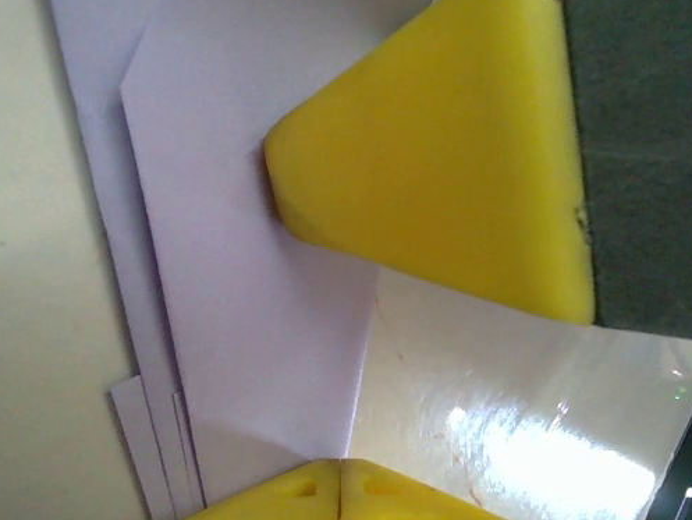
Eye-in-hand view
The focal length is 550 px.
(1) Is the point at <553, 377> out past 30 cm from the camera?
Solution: no
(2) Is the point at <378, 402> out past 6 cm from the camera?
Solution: yes
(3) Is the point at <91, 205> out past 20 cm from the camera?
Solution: no
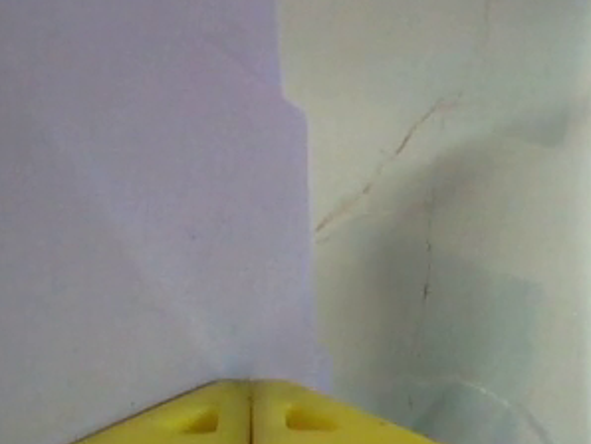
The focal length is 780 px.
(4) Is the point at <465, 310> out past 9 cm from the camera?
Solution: yes
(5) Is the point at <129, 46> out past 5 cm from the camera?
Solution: yes
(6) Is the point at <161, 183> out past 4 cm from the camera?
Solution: yes
